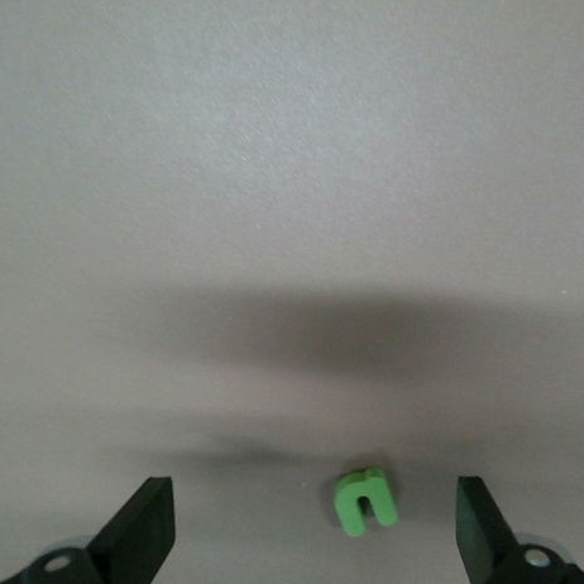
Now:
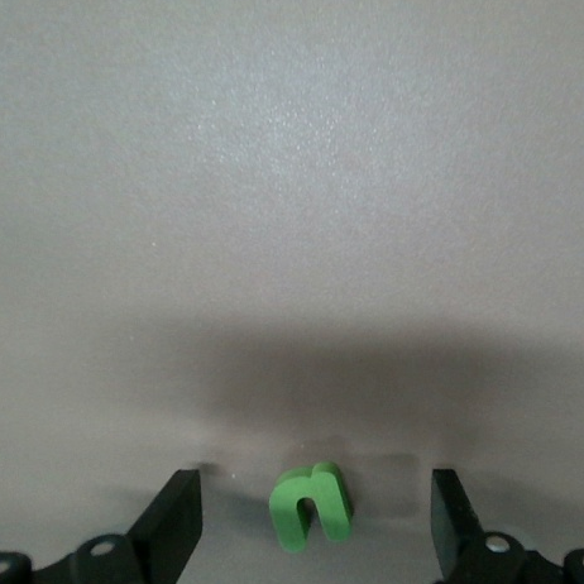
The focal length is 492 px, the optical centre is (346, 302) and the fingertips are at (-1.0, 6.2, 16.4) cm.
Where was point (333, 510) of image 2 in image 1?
[384, 506]
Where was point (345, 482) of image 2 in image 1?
[390, 483]
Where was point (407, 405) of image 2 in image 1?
[432, 420]
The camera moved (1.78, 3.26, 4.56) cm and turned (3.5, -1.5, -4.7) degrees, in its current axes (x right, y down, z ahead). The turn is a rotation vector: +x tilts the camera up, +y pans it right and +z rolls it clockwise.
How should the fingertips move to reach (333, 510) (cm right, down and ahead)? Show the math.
Same point in image 1: (384, 506)
Lens distortion: small
With the camera's turn undone = (384, 506) rotated by (-3.5, 1.5, 4.7) degrees = (380, 546)
Parallax in x = 380 - 333 = 47 px
Pixels from centre = 380 - 346 = 34 px
Depth = (focal length * move right - pixels from centre * move ahead) / parallax = (492 * 1.78 - 34 * 4.56) / 47 = (875.76 - 155.04) / 47 = 720.72 / 47 = 15.3 cm
Right of the camera = (x - centre x) * depth / focal length = (333 - 346) * 15.3 / 492 = -0.4 cm
Down from the camera = (y - centre y) * depth / focal length = (510 - 302) * 15.3 / 492 = 6.5 cm
Offset = (right, down, depth) - fingertips = (-0.4, 6.5, 15.3) - (-1.0, 6.2, 16.4) = (0.6, 0.3, -1.1) cm
Between the fingers? yes
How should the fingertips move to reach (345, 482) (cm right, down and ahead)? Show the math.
Same point in image 1: (390, 483)
Lens distortion: small
With the camera's turn undone = (390, 483) rotated by (-3.5, 1.5, 4.7) degrees = (388, 522)
Parallax in x = 388 - 345 = 43 px
Pixels from centre = 388 - 346 = 42 px
Depth = (focal length * move right - pixels from centre * move ahead) / parallax = (492 * 1.78 - 42 * 4.56) / 43 = (875.76 - 191.52) / 43 = 684.24 / 43 = 15.9 cm
Right of the camera = (x - centre x) * depth / focal length = (345 - 346) * 15.9 / 492 = 0.0 cm
Down from the camera = (y - centre y) * depth / focal length = (482 - 302) * 15.9 / 492 = 5.8 cm
Offset = (right, down, depth) - fingertips = (0.0, 5.8, 15.9) - (-1.0, 6.2, 16.4) = (1.0, -0.4, -0.5) cm
Between the fingers? yes
